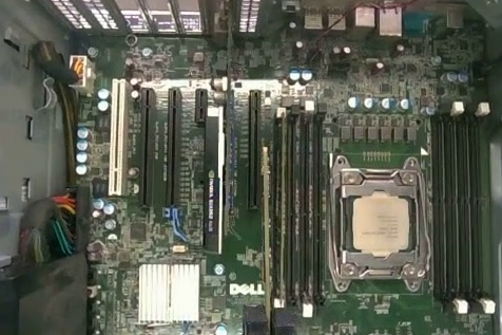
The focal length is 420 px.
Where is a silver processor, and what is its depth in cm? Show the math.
Pixel: (379, 223)
Opposite edges: (380, 191), (380, 255)
Size in the image = 255 - 191 = 64 px
Real size ≈ 4.8 cm
Distance from the camera = focal length × real size / size in the image = 420 × 4.8 / 64 = 31.5 cm
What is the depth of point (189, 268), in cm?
30.7
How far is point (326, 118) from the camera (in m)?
0.326
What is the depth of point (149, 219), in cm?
31.6
